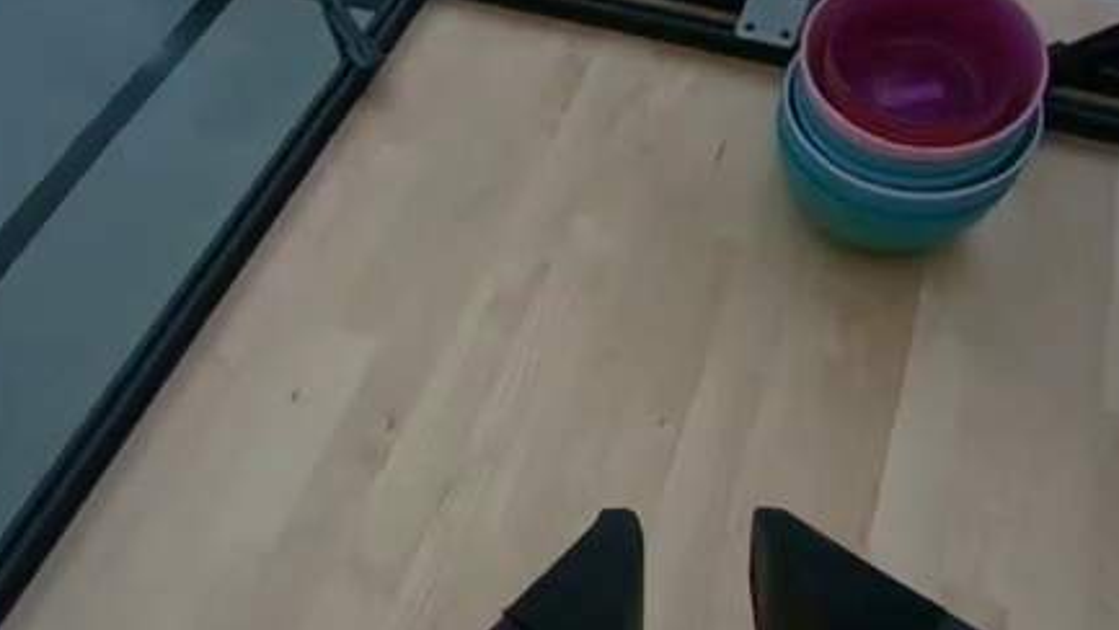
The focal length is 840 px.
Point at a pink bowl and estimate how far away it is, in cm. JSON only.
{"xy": [923, 50], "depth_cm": 57.2}
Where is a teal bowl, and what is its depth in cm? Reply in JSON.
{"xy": [900, 174], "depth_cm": 52.7}
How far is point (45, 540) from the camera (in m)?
0.501
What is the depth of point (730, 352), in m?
0.574
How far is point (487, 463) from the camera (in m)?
0.535
